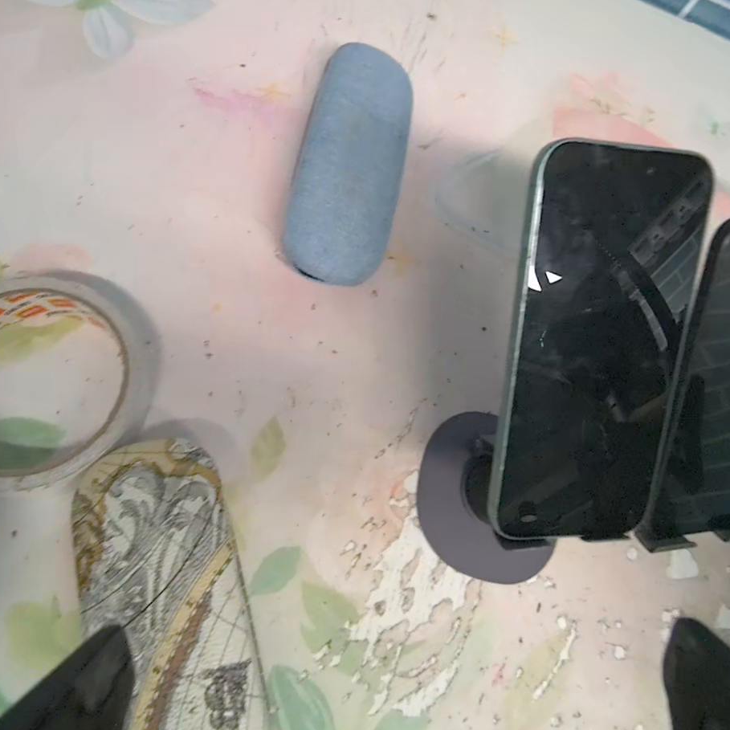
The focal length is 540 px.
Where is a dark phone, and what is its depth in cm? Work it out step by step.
Pixel: (621, 202)
Opposite edges: (572, 535), (628, 146)
Size in the image = √((628 - 572)² + (535 - 146)²) = 393 px
Real size ≈ 14.4 cm
Distance = focal length × real size / size in the image = 540 × 14.4 / 393 = 19.8 cm
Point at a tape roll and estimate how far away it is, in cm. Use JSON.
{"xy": [37, 299], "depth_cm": 25.7}
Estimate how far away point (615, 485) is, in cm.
22.3
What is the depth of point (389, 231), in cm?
31.7
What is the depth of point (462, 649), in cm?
26.4
